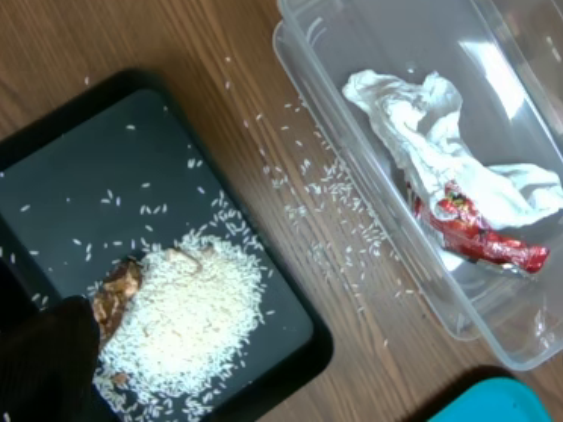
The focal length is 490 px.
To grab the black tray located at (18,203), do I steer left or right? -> Confirmed: left.
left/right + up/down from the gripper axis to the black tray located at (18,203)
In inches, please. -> The alignment correction needed for the black tray located at (18,203) in the gripper's frame is 9.5 inches left and 5.0 inches down.
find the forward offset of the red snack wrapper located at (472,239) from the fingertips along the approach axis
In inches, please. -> Approximately 10.2 inches.
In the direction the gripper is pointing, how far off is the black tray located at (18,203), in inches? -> Close to 9.7 inches.
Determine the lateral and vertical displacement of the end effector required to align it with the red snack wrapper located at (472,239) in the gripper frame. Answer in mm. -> Aligning the claw with the red snack wrapper located at (472,239) in the tool frame takes 112 millimeters right and 169 millimeters down.
